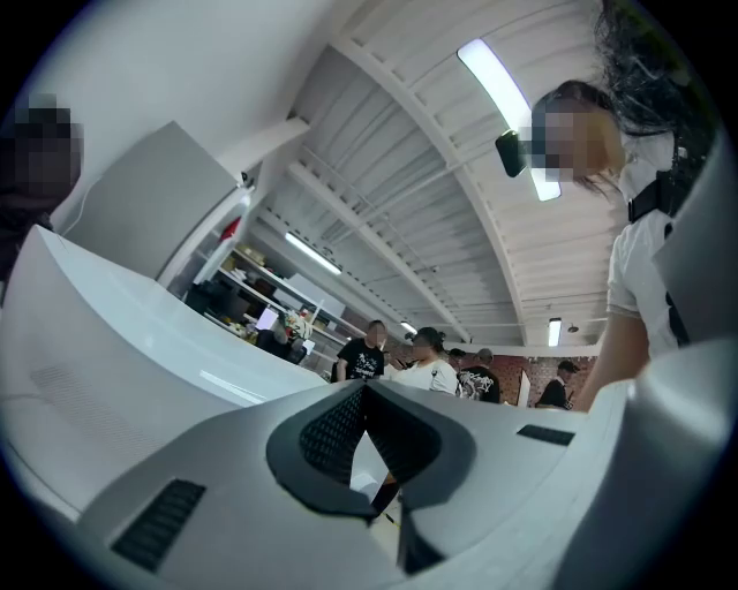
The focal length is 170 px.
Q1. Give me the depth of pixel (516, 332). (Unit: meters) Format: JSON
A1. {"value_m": 3.253}

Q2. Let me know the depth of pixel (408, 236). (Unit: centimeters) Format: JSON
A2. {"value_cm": 241.9}

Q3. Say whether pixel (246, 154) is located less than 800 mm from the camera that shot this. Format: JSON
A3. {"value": false}

